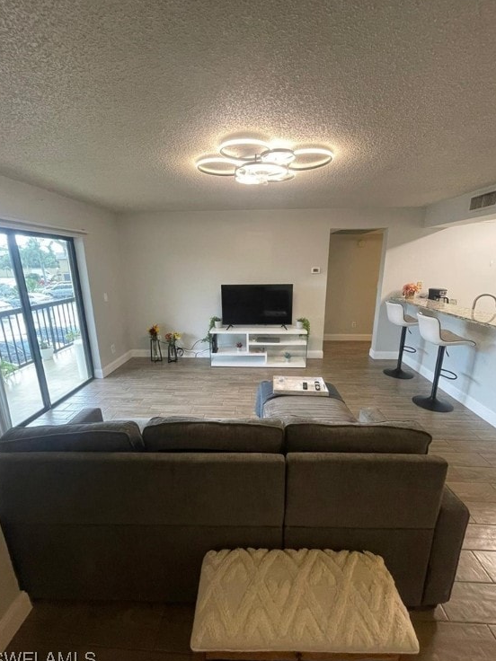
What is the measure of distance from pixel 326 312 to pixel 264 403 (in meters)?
3.82

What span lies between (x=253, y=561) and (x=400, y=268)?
15.2ft

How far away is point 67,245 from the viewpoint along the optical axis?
3679mm

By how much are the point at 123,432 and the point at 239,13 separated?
1.61 m

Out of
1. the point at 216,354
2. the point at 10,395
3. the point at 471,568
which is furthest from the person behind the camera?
the point at 216,354

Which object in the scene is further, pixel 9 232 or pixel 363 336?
pixel 363 336

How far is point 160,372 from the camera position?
437cm

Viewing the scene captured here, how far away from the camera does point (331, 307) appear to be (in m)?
5.88

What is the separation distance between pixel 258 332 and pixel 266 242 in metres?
1.48

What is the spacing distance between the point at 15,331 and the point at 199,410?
220cm

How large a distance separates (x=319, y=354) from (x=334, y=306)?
1.43 meters

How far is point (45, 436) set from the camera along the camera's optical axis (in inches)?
49.7

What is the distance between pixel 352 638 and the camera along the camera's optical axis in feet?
2.88

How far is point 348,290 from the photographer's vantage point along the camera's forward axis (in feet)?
19.1

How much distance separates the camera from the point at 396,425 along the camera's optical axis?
1.32m

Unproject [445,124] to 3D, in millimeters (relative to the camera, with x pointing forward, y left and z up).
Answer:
(1635, -1131, 1181)

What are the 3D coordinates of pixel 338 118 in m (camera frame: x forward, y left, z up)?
(1.57, -0.50, 1.17)

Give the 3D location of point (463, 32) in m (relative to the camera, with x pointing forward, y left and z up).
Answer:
(0.98, -0.74, 1.02)

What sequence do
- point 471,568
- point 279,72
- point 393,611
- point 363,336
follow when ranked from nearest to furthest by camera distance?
point 393,611 → point 279,72 → point 471,568 → point 363,336

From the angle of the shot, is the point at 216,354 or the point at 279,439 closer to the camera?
the point at 279,439

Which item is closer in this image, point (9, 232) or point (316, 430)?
point (316, 430)

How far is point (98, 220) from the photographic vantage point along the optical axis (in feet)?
13.4

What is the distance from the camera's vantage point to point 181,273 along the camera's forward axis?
4780 mm
